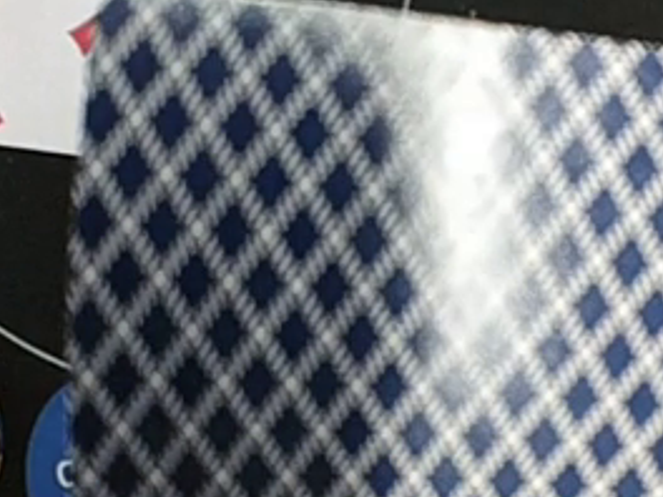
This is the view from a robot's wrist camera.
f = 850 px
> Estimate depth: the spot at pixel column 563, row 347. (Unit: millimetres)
50 mm
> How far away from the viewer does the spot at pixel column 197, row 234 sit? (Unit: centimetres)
5.4 cm
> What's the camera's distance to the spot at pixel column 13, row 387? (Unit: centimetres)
19.8 cm
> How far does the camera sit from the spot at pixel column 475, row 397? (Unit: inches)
2.0 in
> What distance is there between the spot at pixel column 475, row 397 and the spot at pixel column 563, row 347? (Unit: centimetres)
0.6 cm
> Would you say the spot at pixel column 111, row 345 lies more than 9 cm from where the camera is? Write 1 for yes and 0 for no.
0
